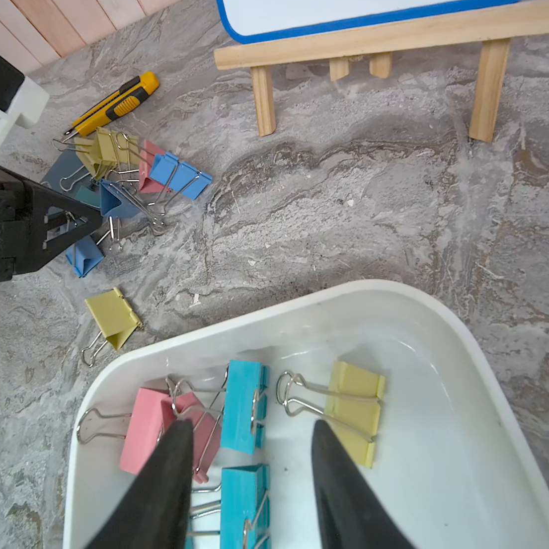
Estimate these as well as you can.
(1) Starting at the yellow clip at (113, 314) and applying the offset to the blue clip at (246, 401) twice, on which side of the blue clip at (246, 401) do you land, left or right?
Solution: right
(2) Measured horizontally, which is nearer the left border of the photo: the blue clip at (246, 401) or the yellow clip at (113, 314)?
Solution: the yellow clip
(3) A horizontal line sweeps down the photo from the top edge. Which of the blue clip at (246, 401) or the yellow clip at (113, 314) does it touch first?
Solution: the yellow clip
